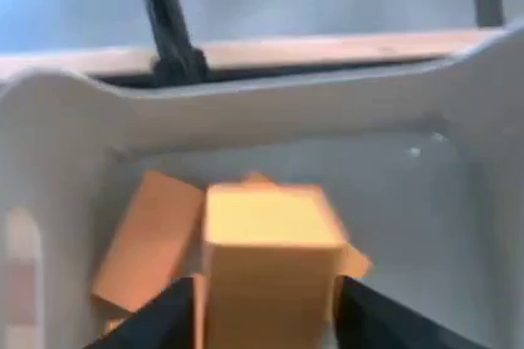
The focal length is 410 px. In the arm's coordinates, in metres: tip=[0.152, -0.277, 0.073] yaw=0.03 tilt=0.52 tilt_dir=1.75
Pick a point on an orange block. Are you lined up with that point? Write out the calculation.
Orange block: pixel (267, 298)
Going straight down, the gripper lands at: (267, 293)
Offset right in the picture ≈ -0.001 m
Offset up in the picture ≈ -0.001 m
Picture right, in the arm's axes = (cos(yaw), sin(yaw)) = (cos(0.03), sin(0.03)) = (1.000, 0.030)
Picture up, in the arm's axes = (-sin(yaw), cos(yaw)) = (-0.030, 1.000)
Move = offset right × picture right + offset up × picture up = -0.001 × (1.000, 0.030) + (-0.001) × (-0.030, 1.000) = (-0.001, -0.001) m
Goal = tip + move = (0.152, -0.277) + (-0.001, -0.001) = (0.151, -0.278) m
Distance to move = √((-0.001)² + (-0.001)²) = 0.001 m
Lined up (within 0.02 m)? 0.001 < 0.02, so yes
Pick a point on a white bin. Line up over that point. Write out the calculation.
White bin: pixel (70, 109)
Going straight down, the gripper lands at: (267, 293)
Offset right in the picture ≈ -0.071 m
Offset up in the picture ≈ 0.066 m
Picture right, in the arm's axes = (cos(yaw), sin(yaw)) = (cos(0.03), sin(0.03)) = (1.000, 0.030)
Picture up, in the arm's axes = (-sin(yaw), cos(yaw)) = (-0.030, 1.000)
Move = offset right × picture right + offset up × picture up = -0.071 × (1.000, 0.030) + 0.066 × (-0.030, 1.000) = (-0.073, 0.064) m
Goal = tip + move = (0.152, -0.277) + (-0.073, 0.064) = (0.079, -0.213) m
Distance to move = √((-0.073)² + 0.064²) = 0.097 m
Lined up before the move (within 0.02 m)? 0.097 ≥ 0.02, so no
